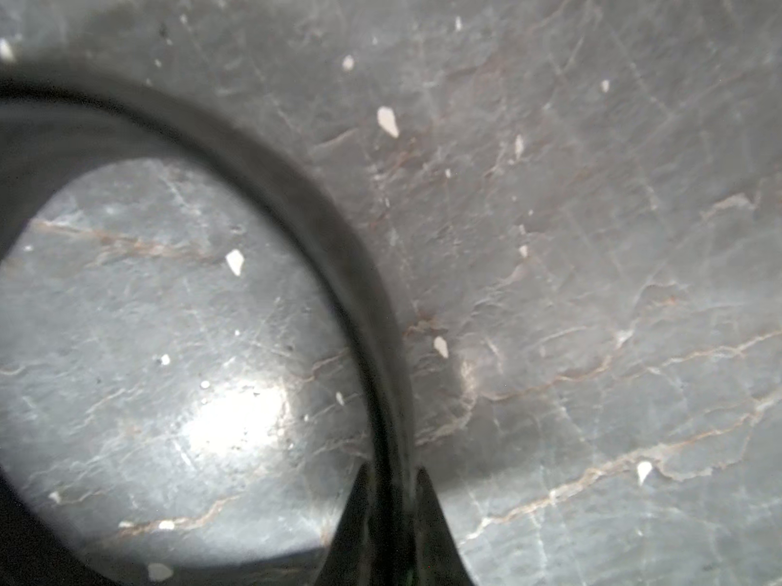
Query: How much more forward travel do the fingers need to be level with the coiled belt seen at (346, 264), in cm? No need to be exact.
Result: 2
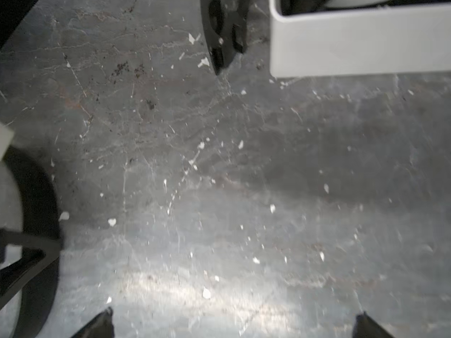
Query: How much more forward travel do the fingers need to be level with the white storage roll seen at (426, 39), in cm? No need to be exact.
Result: 14
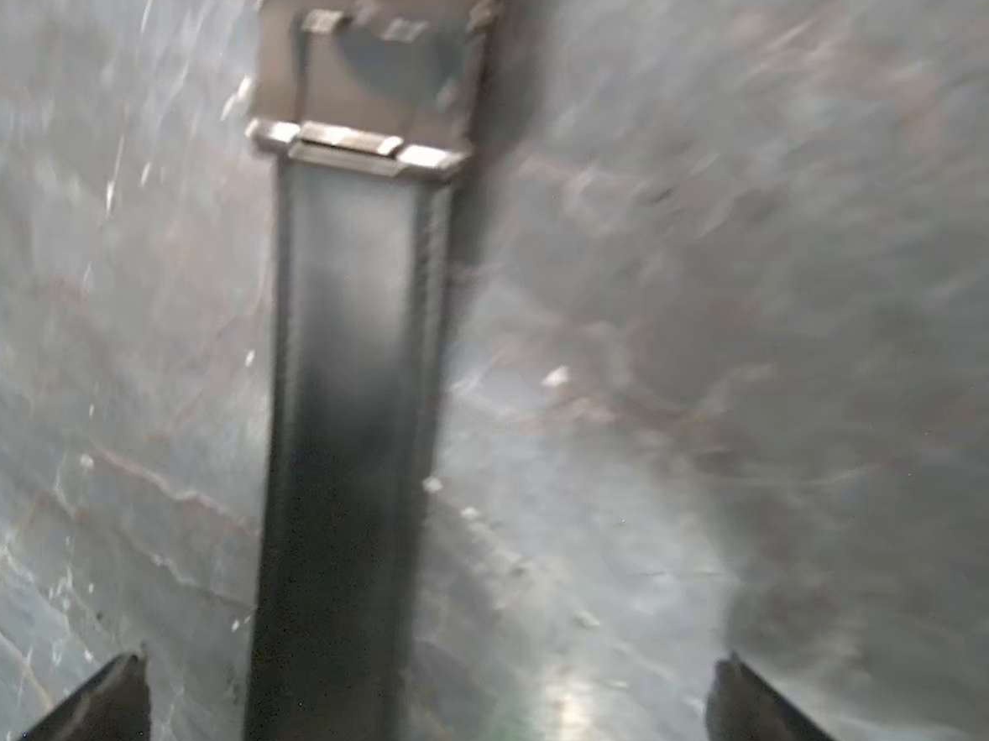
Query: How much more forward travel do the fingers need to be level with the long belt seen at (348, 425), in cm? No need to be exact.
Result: 4
